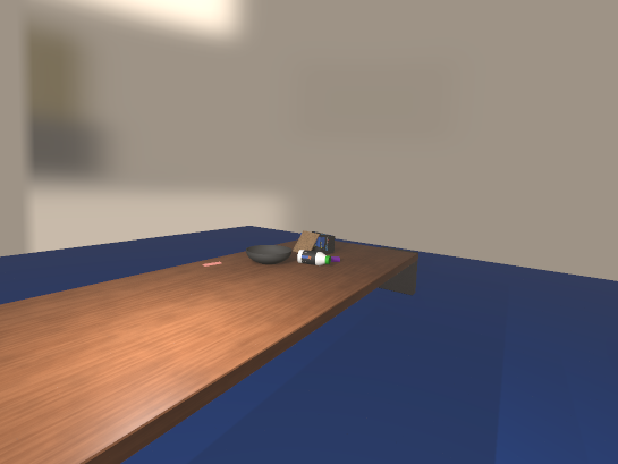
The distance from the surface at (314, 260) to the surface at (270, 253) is 19.3 cm.
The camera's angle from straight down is 81°.
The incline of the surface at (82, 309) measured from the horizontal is 0°.
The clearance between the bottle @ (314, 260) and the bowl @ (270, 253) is 2.3 cm.
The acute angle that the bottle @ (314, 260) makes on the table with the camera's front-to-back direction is 68°.
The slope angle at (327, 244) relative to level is 90°.
